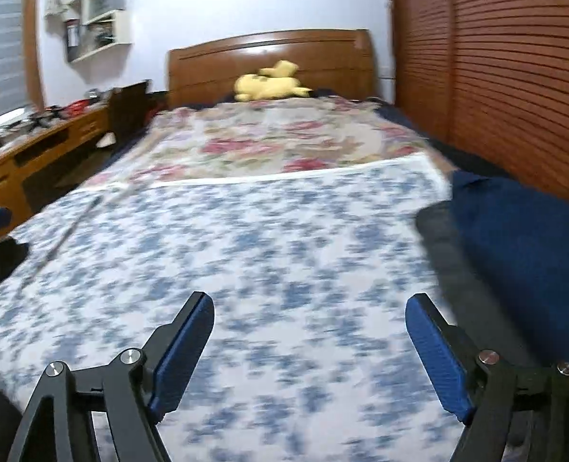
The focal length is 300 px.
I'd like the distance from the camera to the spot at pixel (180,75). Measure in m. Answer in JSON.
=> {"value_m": 1.89}
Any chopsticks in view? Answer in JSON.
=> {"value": false}
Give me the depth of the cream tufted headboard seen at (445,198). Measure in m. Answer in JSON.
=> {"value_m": null}
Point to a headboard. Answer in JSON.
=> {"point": [274, 56]}
